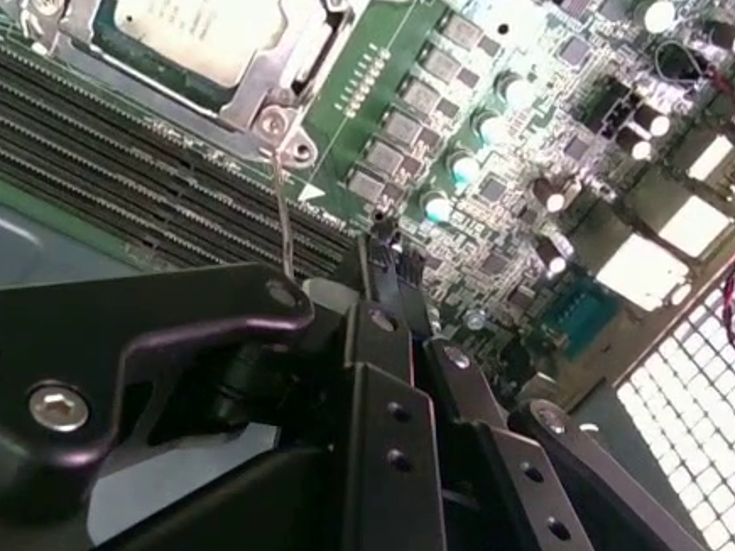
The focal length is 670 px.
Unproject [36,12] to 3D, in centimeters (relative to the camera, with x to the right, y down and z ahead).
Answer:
(-9.2, -7.3, 18.3)

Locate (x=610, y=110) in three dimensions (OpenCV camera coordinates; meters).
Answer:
(0.069, -0.047, 0.197)

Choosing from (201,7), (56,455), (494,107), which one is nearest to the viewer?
(56,455)

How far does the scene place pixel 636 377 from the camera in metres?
0.21

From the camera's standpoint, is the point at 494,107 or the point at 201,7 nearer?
the point at 201,7

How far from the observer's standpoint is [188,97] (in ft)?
0.65

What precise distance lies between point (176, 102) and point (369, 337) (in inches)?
4.63

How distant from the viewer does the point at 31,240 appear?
0.677 ft

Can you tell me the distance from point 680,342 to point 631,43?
8.7 centimetres

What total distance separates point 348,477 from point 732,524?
0.12 meters

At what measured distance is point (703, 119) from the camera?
21.0 cm

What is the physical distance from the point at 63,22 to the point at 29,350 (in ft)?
0.46

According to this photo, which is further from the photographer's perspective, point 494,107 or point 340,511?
point 494,107

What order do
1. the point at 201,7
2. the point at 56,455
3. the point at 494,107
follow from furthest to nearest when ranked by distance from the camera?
the point at 494,107
the point at 201,7
the point at 56,455

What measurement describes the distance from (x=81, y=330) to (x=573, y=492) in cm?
8.0

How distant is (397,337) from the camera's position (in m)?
0.12

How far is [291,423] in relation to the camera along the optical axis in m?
0.11

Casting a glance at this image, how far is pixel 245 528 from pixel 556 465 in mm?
60

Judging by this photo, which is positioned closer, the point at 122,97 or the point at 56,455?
the point at 56,455

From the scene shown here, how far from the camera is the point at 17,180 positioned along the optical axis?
205 millimetres

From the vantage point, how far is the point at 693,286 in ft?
0.66

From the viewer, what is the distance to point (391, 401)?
96mm

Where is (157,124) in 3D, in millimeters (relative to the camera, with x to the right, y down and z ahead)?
(-63, -46, 201)
